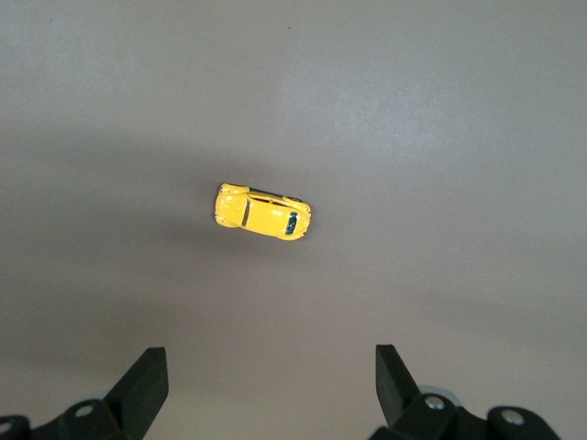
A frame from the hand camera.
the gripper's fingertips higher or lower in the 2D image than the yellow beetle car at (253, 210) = lower
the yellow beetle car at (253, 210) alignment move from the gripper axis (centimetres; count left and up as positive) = 3.1, 4.7
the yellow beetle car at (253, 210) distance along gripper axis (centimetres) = 21.1
